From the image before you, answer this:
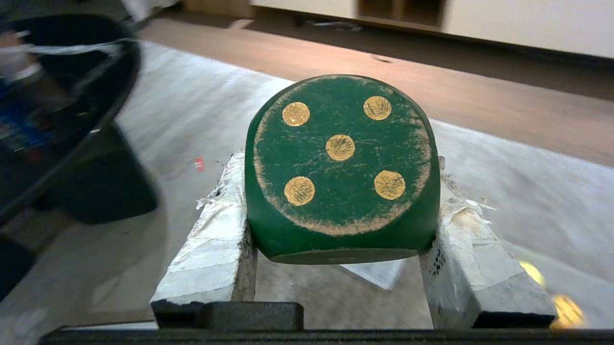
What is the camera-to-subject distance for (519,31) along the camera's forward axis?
1.023m

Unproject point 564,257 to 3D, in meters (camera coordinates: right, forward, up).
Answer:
(0.580, 0.686, -0.187)

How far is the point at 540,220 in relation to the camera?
0.750 m

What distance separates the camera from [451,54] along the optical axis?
125.4 centimetres

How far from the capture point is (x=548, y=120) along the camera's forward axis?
3.149 feet

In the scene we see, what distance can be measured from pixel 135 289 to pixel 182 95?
2.749 feet

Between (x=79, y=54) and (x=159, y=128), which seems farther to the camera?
(x=159, y=128)

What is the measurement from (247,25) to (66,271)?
4.635 feet

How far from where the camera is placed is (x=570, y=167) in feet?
2.740

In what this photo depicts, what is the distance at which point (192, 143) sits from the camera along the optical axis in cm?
110.2

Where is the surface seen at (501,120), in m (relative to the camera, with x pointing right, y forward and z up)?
(0.628, 0.990, 0.175)

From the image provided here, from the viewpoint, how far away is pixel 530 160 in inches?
34.11

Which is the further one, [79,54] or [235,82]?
[235,82]

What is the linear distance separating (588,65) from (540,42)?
257mm

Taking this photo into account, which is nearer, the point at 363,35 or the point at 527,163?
the point at 527,163

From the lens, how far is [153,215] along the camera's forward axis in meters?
0.916

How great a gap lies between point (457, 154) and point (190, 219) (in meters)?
0.806

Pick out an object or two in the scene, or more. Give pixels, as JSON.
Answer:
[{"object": "dark green die", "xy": [340, 158]}]
